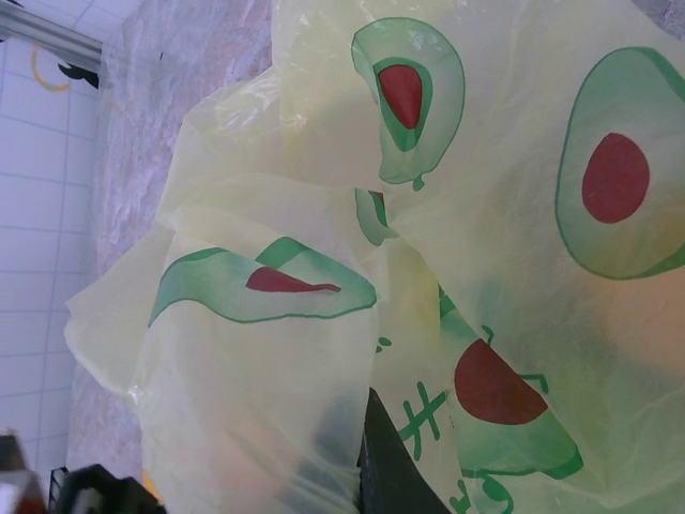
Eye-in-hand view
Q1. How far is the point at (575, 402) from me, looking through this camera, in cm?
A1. Depth: 18.0 cm.

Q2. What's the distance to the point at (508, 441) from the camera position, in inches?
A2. It's about 7.6 in away.

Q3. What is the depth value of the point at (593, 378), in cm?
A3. Estimated at 17.5 cm.

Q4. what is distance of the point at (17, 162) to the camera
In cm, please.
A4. 67.0 cm or so.

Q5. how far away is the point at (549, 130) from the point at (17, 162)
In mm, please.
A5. My estimate is 794 mm.

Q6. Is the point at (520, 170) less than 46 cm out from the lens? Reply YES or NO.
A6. YES.

